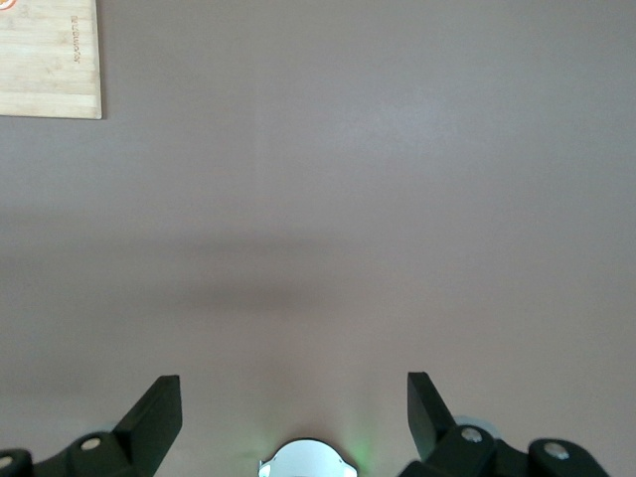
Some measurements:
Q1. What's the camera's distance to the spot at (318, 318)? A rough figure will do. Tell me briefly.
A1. Maybe 688mm.

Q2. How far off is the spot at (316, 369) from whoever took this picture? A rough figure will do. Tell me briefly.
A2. About 704mm from the camera.

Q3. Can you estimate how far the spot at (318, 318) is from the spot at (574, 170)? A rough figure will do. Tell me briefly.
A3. 495mm or so.

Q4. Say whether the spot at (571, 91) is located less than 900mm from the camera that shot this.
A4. yes

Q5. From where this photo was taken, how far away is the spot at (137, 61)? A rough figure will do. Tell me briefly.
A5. Approximately 630mm.

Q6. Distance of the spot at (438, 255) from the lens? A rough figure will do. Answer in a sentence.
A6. It's about 658mm away.

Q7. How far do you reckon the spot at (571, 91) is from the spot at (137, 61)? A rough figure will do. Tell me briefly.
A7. ~704mm

